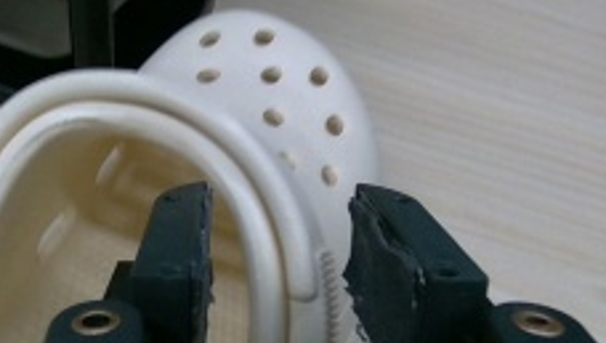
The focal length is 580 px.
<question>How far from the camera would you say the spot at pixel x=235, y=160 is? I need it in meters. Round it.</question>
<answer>around 0.11 m</answer>
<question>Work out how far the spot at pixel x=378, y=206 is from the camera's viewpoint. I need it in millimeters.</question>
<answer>around 99 mm</answer>
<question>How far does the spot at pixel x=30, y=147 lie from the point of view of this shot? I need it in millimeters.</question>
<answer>around 114 mm</answer>
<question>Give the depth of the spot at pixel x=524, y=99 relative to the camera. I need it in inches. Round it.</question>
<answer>around 13 in</answer>
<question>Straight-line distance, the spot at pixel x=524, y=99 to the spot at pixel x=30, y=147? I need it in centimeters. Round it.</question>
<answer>around 28 cm</answer>
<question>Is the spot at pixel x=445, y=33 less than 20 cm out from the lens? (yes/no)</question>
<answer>no</answer>
